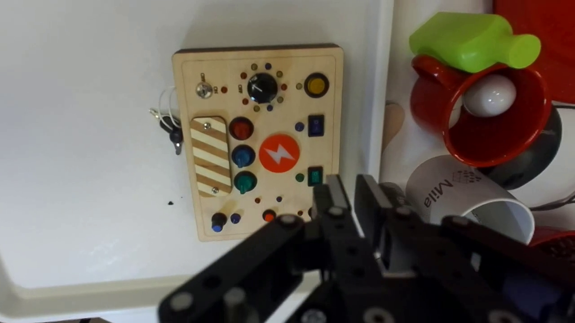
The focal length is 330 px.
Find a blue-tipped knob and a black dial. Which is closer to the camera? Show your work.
Blue-tipped knob: pixel (218, 223), depth: about 33.1 cm
Black dial: pixel (262, 87), depth: about 28.5 cm
Comparison: 28.5 < 33.1
Answer: black dial
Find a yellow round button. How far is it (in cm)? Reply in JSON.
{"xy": [316, 85], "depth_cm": 29.7}
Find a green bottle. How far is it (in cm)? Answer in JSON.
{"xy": [462, 42], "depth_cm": 24.7}
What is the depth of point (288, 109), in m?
0.305
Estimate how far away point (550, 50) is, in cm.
32.9
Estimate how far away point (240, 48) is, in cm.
29.6
